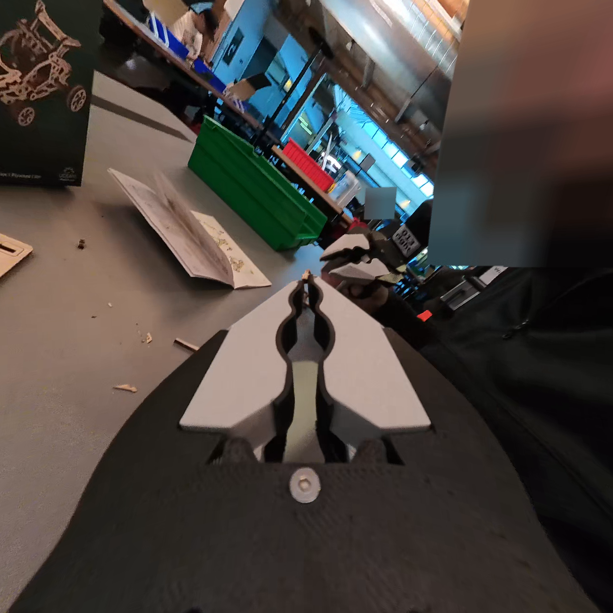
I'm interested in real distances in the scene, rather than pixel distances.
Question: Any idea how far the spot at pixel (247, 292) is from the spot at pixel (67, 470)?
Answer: 0.248 metres

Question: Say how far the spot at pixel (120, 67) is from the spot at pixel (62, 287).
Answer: 3.127 metres

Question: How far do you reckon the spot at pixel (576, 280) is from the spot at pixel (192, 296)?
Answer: 0.370 metres

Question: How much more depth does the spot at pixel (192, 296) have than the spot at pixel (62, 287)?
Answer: 0.087 metres

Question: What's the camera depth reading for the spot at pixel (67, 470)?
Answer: 0.122 metres

